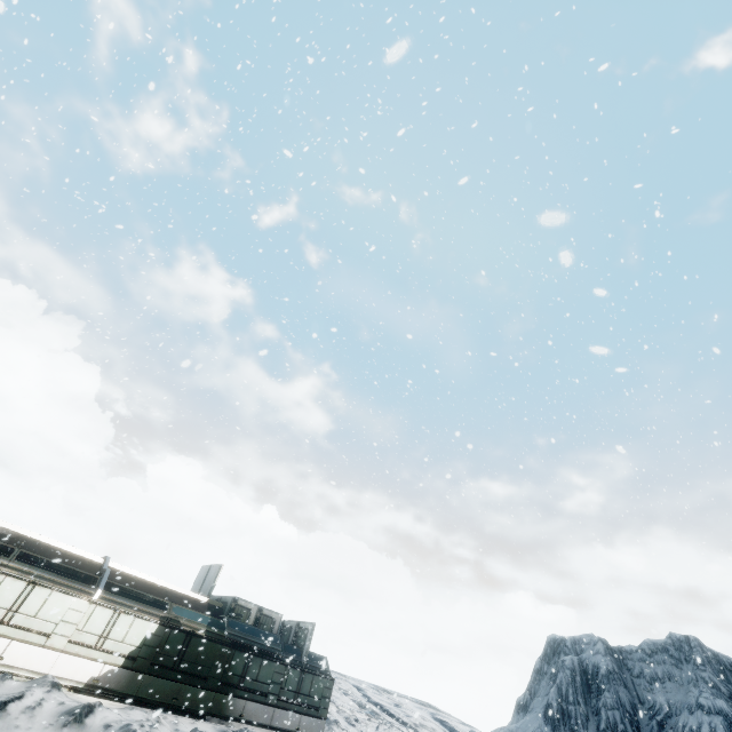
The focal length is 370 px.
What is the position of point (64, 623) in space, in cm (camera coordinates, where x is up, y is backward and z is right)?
(-1071, -1520, -1251)

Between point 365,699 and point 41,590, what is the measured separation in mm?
38695

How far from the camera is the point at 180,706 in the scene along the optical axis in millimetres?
16672

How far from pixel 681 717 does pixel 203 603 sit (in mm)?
28594

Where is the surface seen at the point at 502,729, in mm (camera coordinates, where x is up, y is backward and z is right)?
(-28045, -28266, 10555)

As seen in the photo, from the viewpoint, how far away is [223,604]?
72.5ft

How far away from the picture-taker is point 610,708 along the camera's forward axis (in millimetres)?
24703

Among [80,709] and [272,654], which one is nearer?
[80,709]

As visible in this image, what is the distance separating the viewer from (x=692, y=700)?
70.9 feet

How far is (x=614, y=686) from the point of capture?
1018 inches

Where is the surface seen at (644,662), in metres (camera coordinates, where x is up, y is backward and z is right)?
(-22.28, -27.47, 20.90)

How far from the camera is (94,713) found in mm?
12305

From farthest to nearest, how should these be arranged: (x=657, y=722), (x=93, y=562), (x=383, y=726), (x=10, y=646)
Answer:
(x=383, y=726) → (x=657, y=722) → (x=93, y=562) → (x=10, y=646)

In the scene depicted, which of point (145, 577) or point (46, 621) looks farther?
point (145, 577)

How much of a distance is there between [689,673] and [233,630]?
31678mm

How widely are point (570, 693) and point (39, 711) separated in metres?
31.7

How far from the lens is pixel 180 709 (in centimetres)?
1662

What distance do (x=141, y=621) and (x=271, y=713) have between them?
8.57 meters

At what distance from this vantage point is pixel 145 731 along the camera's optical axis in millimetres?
12195

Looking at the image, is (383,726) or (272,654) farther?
(383,726)

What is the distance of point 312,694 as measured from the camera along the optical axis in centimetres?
2072

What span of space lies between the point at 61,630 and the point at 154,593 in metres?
4.74

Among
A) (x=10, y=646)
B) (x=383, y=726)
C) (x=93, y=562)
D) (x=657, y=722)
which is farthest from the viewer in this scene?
(x=383, y=726)
